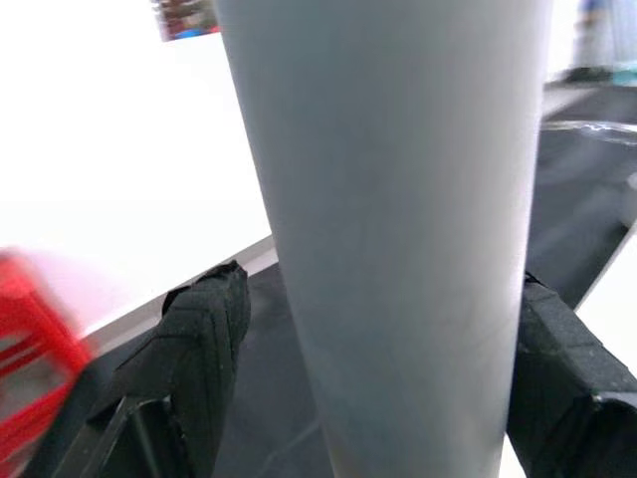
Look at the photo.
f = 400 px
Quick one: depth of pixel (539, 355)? ~6.6 cm
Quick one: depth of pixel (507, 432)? ~7.5 cm
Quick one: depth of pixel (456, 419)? ~6.2 cm
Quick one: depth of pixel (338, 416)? ~6.7 cm
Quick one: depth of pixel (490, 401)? ~6.2 cm
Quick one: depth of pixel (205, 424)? ~6.9 cm
